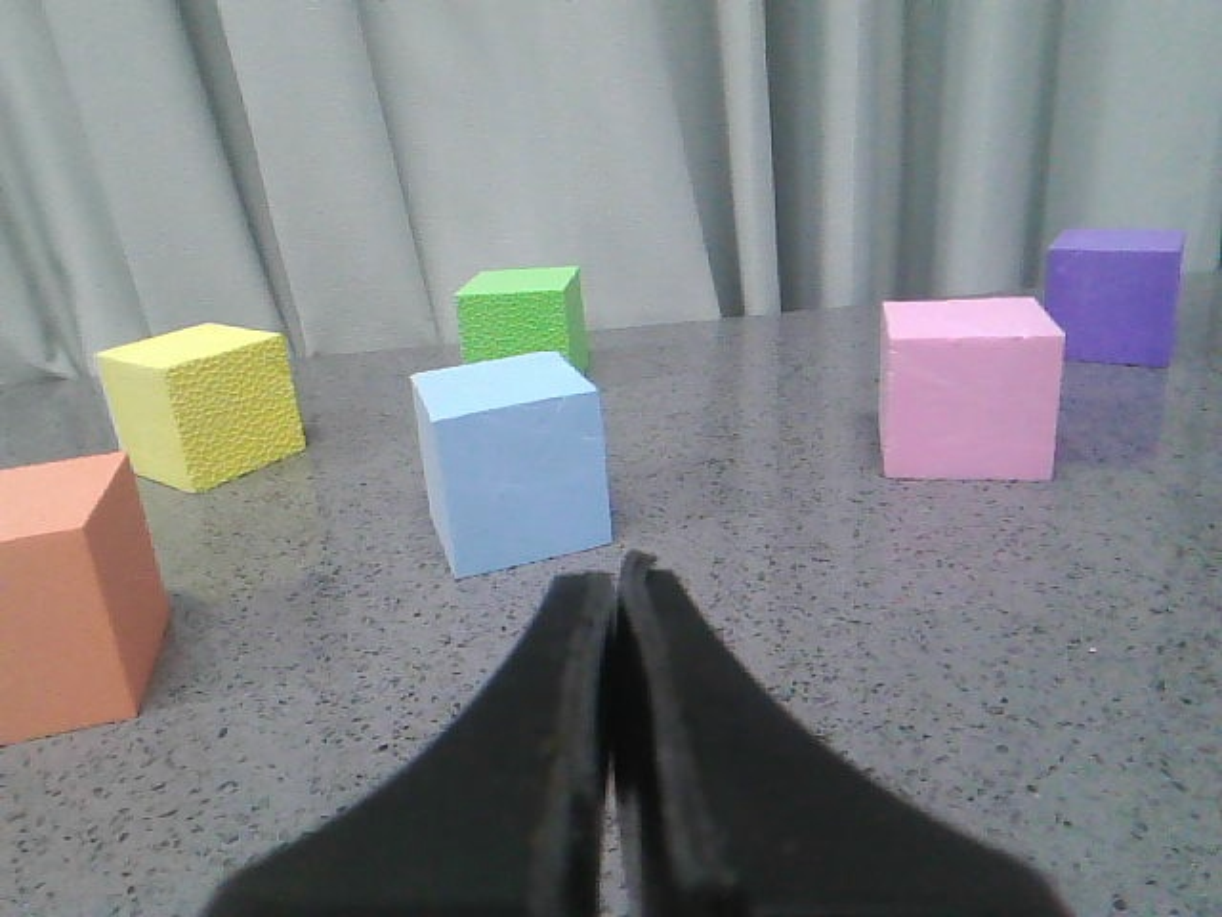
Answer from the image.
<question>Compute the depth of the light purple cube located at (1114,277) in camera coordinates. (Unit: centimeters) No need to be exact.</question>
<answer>48</answer>
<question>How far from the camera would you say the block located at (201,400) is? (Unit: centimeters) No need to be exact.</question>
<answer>42</answer>
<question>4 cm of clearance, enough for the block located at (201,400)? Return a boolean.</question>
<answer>False</answer>
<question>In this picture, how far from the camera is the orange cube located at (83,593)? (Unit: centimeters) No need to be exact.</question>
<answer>26</answer>
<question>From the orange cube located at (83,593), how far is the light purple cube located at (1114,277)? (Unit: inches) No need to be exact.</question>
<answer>18</answer>
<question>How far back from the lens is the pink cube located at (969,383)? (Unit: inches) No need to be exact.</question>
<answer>14</answer>
